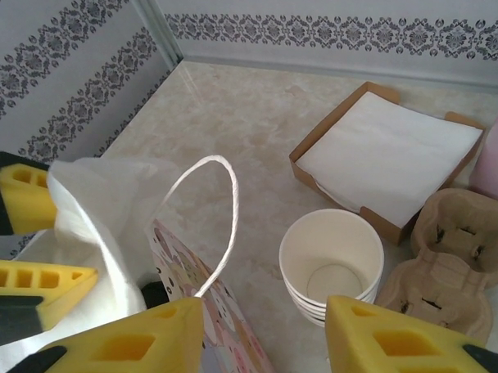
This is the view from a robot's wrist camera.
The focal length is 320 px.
The distance separating the brown pulp cup carrier from the fingertips is 0.338m.
